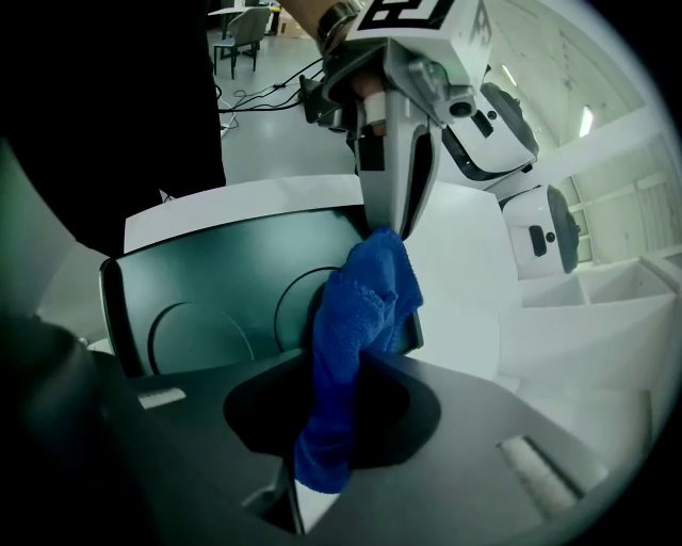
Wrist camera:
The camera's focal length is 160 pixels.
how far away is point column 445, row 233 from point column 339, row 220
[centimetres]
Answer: 26.5 cm
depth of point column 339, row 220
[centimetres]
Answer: 12.7 cm
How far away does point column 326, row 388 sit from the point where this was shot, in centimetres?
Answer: 7.8 cm
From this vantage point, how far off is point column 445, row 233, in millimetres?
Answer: 283 mm
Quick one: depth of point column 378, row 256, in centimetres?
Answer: 10.4 cm
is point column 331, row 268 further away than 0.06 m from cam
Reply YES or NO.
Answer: YES
